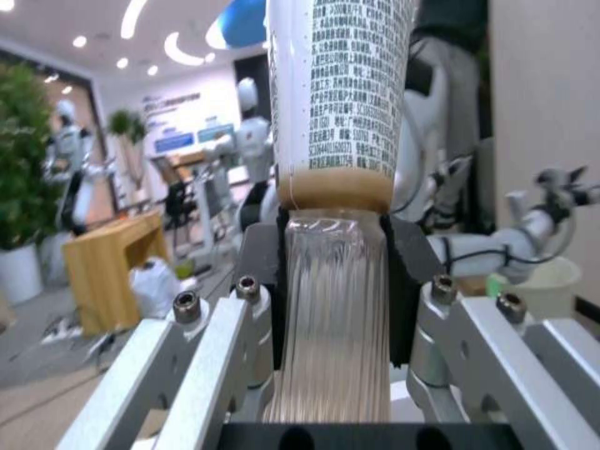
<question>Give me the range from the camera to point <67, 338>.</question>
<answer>Estimated at 1.93 m.</answer>
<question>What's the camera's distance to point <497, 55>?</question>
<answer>Maybe 1.42 m.</answer>
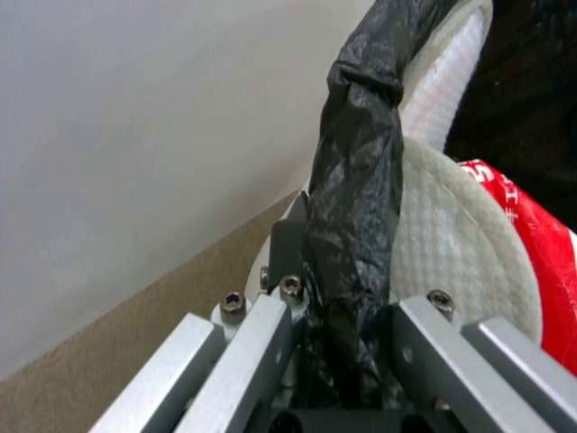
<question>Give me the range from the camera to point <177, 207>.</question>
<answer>Estimated at 0.37 m.</answer>
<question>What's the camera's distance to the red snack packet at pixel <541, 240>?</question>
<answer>Maybe 0.11 m.</answer>
